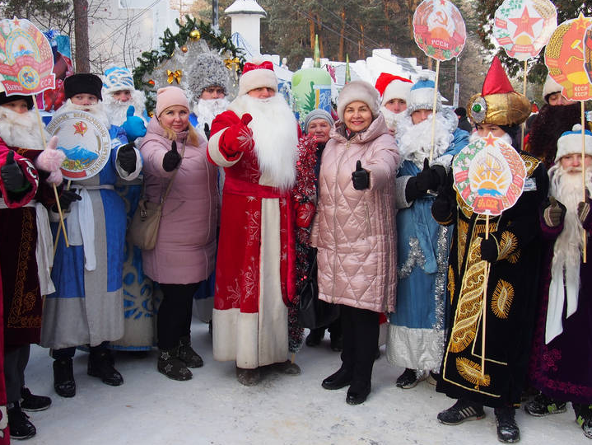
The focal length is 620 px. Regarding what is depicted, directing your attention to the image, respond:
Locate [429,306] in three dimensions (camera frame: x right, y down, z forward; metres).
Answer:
(0.81, 0.51, 3.85)

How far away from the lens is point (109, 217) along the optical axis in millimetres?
3813

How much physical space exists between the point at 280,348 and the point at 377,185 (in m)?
1.30

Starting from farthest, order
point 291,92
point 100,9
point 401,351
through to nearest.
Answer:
point 100,9
point 291,92
point 401,351

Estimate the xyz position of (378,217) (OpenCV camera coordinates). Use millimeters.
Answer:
(482, -33, 3654)

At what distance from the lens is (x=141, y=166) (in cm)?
382

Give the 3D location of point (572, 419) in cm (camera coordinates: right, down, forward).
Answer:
(156, 111, 363)

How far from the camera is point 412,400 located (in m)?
3.88

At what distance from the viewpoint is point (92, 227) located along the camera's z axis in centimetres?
368

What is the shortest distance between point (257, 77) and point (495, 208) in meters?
1.68

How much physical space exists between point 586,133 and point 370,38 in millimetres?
35219

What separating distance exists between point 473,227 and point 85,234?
2247 millimetres

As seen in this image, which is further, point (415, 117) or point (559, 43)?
point (415, 117)

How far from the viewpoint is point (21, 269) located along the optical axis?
10.7 feet

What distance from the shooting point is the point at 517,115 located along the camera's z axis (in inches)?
134

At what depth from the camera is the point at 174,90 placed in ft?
12.9

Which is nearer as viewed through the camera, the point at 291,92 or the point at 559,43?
the point at 559,43

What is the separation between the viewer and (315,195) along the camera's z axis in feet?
12.9

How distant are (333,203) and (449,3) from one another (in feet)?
4.98

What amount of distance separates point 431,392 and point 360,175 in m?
1.55

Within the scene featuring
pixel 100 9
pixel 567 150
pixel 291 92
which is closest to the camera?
pixel 567 150

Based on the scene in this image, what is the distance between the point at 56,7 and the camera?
1660cm

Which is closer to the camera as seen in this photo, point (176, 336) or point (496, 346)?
point (496, 346)
